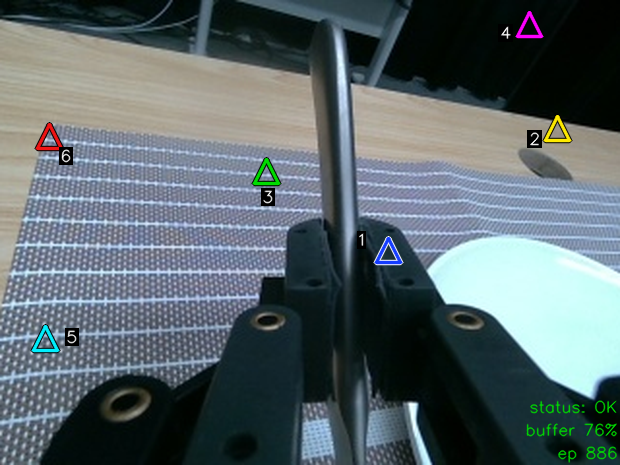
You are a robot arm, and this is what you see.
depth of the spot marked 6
Around 19.1 centimeters.
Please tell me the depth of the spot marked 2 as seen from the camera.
42.8 centimeters from the camera.
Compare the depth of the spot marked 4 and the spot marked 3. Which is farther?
The spot marked 4 is more distant.
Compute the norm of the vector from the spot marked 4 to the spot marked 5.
Just about 248.6 centimeters.
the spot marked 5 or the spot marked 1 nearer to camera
It looks like the spot marked 1 is nearer.
